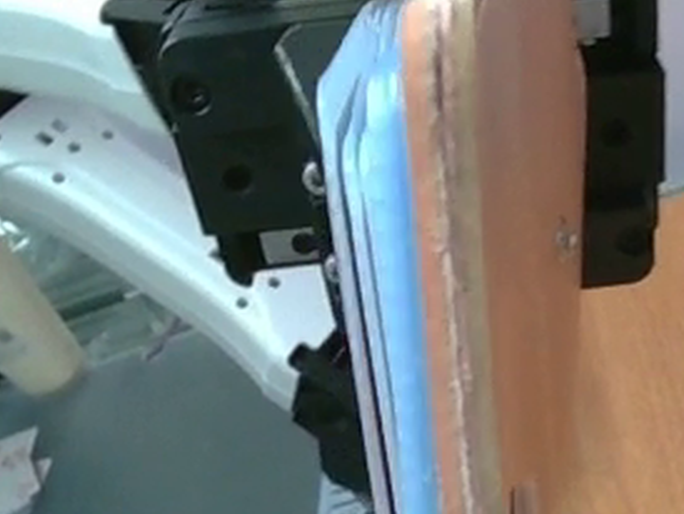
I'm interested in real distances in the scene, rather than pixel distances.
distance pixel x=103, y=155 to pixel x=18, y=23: 4.3 inches
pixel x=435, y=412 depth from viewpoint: 3.1 inches
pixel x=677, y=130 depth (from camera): 29.4 inches
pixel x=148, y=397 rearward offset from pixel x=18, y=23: 15.4 inches
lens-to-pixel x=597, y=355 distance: 23.5 inches
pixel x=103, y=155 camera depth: 19.4 inches
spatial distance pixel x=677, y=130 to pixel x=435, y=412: 28.5 inches
